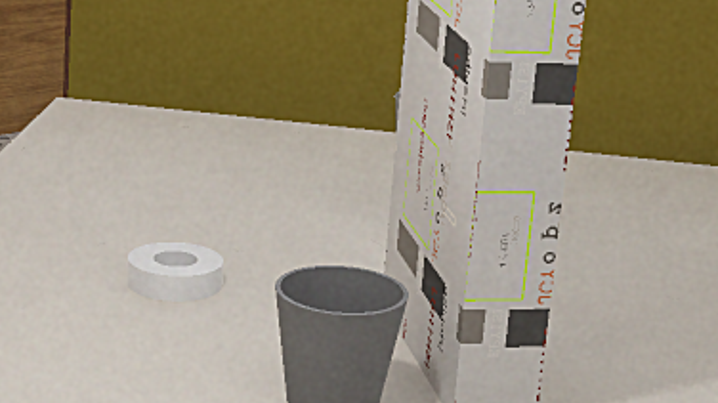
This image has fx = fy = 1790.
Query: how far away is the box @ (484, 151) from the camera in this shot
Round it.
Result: 1.06 meters
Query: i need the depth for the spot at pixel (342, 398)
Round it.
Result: 1.09 meters
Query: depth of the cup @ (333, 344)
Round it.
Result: 1.07 meters
